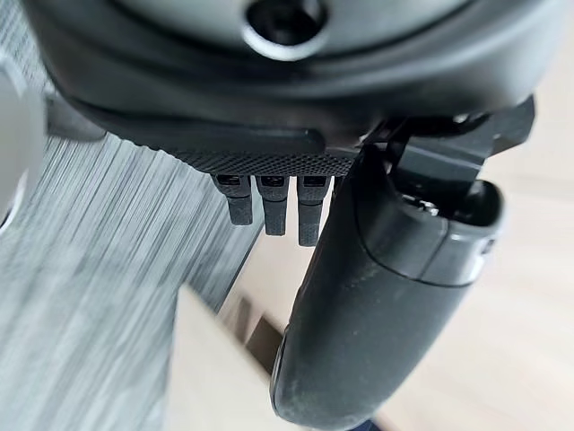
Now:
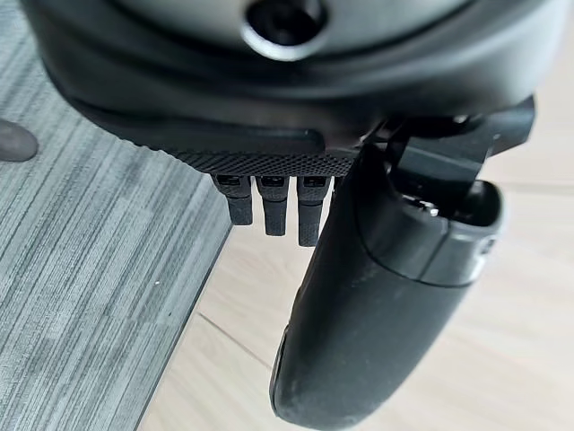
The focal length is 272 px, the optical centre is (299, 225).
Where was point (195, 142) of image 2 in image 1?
on the gripper
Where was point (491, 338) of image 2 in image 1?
[516, 345]
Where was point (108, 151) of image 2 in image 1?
hidden
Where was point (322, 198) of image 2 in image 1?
on the gripper
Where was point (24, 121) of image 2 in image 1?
hidden
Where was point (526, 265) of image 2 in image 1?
[558, 279]
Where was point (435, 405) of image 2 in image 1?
[454, 399]
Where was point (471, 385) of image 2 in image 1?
[491, 385]
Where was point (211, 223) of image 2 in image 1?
hidden
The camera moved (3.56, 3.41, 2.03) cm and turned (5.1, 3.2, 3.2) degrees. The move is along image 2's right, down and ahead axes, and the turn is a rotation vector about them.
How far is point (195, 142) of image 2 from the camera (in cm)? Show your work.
Match in image 1: it moves with the camera, so can't triangulate
Depth by eye ≈ 6.1 cm
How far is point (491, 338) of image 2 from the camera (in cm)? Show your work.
Match in image 1: (516, 345)
Lens distortion: small
Corrected for the turn = (516, 345) rotated by (-5.1, -3.2, -3.2) degrees = (507, 357)
Disparity in y = 357 − 338 = 19 px
Pixels from centre = 357 − 225 = 132 px
Depth = (focal length × move down − pixels from centre × move ahead) / disparity = (272 × 3.41 − 132 × 2.03) / 19 = (927.52 − 267.96) / 19 = 659.56 / 19 = 34.7 cm
